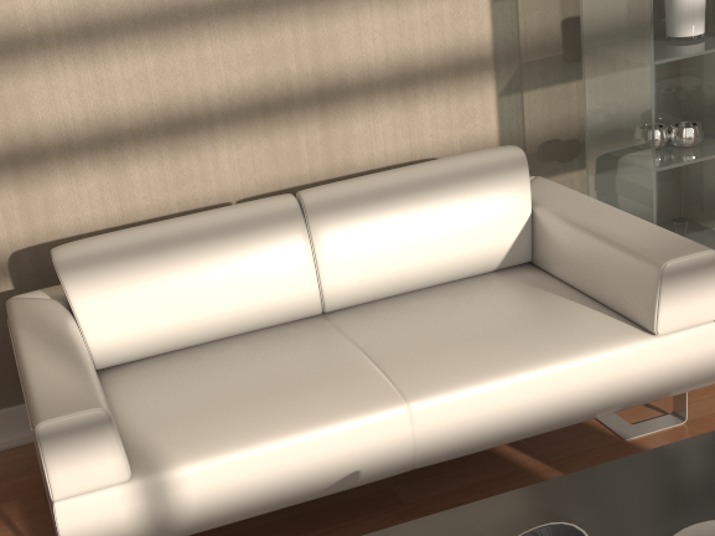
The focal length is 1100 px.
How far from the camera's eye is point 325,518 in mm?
2957

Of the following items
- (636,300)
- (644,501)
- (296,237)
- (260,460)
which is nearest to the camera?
(644,501)

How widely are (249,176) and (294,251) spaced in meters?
0.49

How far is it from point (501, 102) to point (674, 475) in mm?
1705

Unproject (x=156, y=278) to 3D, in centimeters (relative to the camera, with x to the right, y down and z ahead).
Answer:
(-56, 3, 304)

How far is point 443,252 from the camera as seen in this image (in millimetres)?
3326

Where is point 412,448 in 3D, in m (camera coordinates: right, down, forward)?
(0.13, 0.45, 2.75)

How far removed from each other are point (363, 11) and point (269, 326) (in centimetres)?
109

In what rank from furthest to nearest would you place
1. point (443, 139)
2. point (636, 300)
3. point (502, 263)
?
point (443, 139)
point (502, 263)
point (636, 300)

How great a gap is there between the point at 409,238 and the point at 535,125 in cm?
87

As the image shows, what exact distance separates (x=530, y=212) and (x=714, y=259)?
2.13 ft

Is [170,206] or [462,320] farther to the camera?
[170,206]

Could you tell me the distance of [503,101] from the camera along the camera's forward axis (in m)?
3.82

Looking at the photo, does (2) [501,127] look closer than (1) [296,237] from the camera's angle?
No

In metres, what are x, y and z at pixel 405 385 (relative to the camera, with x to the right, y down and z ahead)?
(0.12, 0.29, 2.79)

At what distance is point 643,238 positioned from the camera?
302 cm

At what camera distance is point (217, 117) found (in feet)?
11.4

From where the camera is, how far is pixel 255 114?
3506 mm

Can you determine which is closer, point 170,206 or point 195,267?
point 195,267

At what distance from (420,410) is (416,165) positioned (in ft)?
2.95

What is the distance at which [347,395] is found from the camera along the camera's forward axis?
2757 millimetres

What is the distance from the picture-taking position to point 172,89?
338cm

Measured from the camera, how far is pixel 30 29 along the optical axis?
3.17 meters
